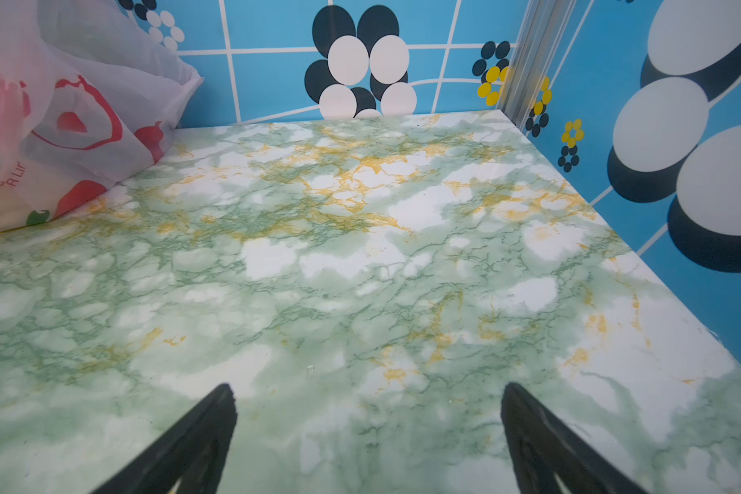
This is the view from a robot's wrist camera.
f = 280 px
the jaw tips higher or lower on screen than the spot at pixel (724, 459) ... higher
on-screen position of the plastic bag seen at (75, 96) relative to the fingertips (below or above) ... above
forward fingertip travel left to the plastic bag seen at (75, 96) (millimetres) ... 185
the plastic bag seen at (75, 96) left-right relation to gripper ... left
